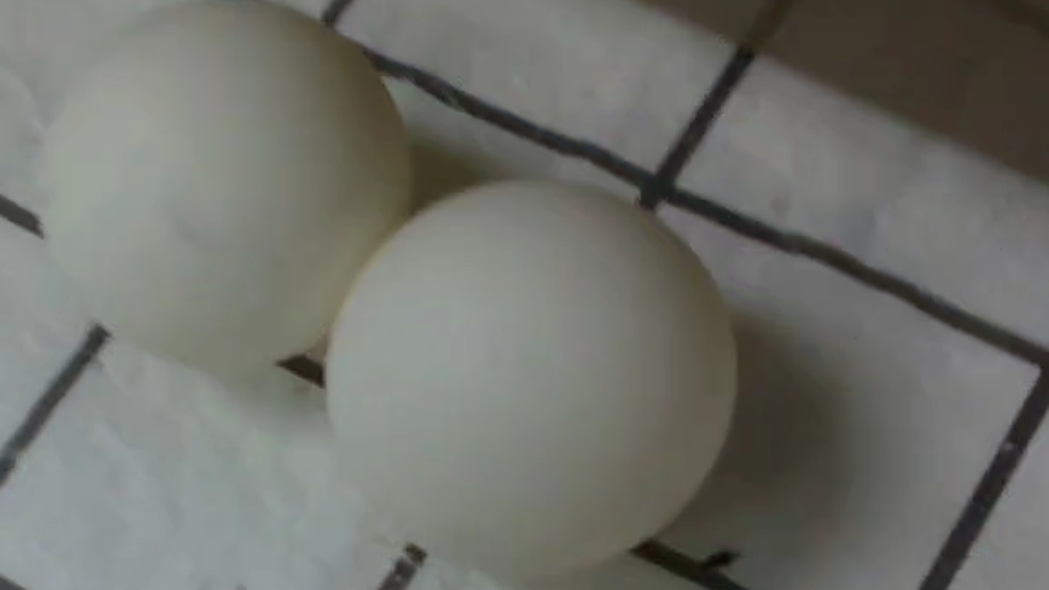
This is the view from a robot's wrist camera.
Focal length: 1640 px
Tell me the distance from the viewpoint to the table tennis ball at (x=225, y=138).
16.4 centimetres
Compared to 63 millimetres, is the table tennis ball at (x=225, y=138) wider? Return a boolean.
false
